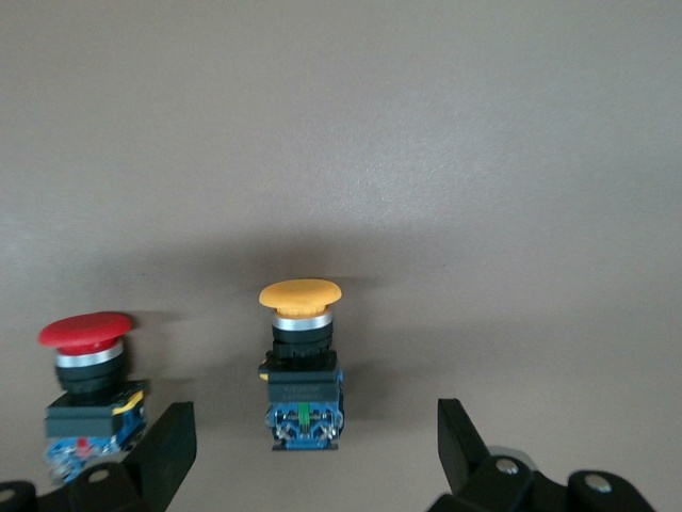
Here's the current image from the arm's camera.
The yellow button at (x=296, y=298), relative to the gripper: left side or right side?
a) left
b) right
a)
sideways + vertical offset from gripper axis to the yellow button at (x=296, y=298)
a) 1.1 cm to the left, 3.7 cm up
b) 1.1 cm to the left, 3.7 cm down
a)
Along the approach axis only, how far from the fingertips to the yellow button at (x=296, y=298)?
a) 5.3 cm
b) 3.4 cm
b)
